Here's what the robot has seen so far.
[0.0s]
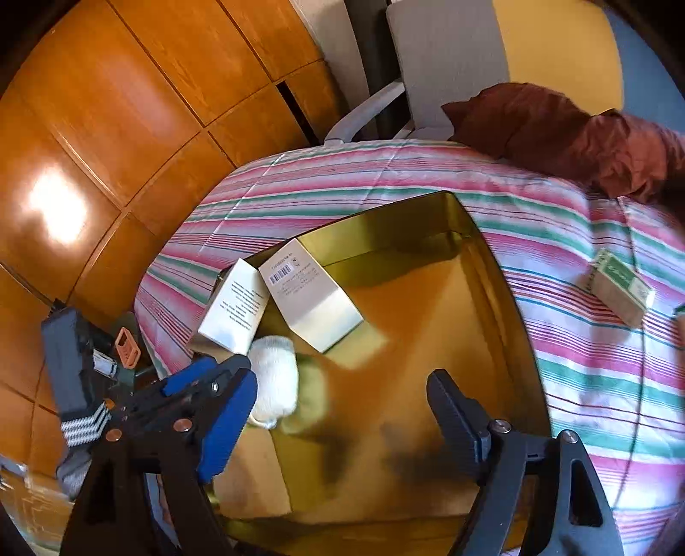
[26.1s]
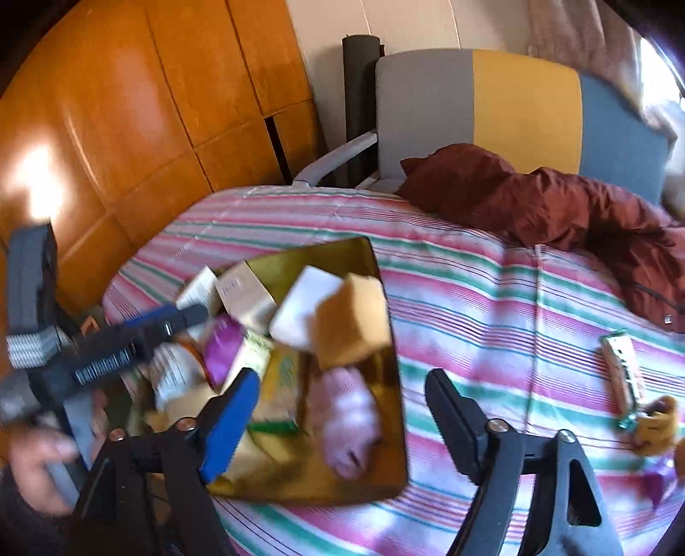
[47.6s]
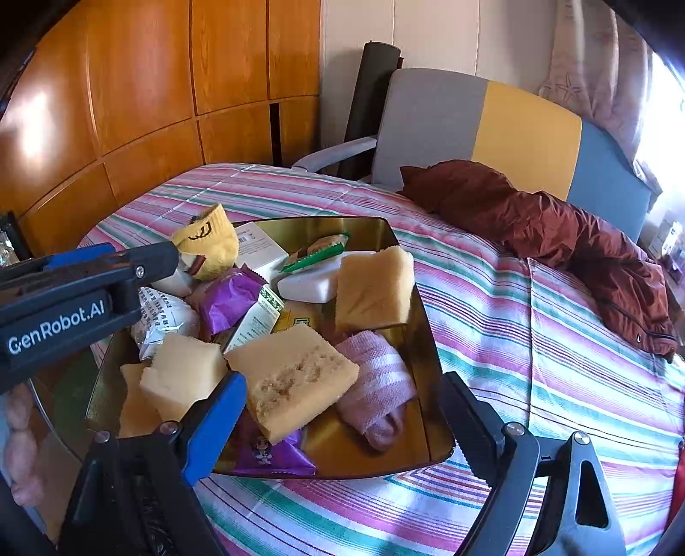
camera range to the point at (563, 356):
23 centimeters
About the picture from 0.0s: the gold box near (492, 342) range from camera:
18 centimeters
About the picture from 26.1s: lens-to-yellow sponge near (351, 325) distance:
20 centimeters
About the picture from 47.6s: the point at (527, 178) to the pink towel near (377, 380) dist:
92 centimeters
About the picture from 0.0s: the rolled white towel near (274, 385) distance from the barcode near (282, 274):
10 centimeters
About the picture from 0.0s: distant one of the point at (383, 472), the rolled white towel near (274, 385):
the rolled white towel near (274, 385)
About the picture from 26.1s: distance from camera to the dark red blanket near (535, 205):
25 centimeters
